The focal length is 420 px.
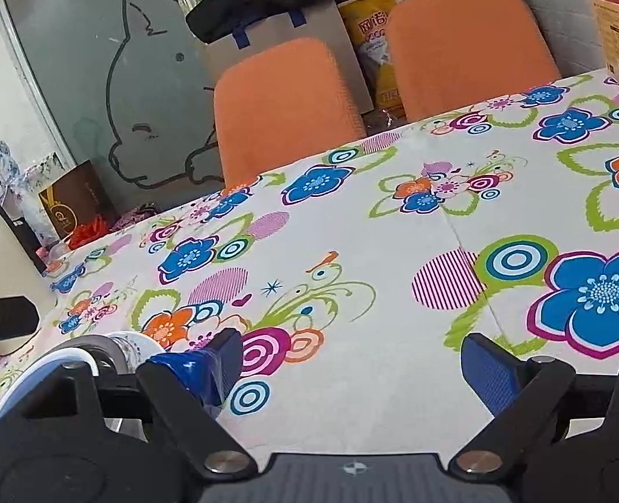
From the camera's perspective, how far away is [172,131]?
63.47 inches

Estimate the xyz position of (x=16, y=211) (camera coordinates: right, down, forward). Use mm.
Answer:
(-1617, -192, 1957)

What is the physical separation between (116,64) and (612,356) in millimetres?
1780

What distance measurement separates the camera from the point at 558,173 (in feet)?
1.005

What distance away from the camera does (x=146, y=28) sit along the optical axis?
1381 millimetres

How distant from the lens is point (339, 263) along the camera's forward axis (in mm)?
336

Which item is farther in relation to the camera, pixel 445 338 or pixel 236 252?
pixel 236 252

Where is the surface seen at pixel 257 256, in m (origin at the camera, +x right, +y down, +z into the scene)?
(-0.050, 0.004, 0.406)

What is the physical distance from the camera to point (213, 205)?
1.914 ft

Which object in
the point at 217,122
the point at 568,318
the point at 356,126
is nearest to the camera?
the point at 568,318

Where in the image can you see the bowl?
(36, 375)

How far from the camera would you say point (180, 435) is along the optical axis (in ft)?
0.214

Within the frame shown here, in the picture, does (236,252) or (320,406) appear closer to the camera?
(320,406)

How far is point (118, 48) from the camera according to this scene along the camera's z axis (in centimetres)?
143.6

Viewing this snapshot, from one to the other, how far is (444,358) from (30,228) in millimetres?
2393

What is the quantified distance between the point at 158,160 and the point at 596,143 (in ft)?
5.434

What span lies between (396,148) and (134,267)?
14.04 inches

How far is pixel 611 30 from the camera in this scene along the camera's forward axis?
0.348m
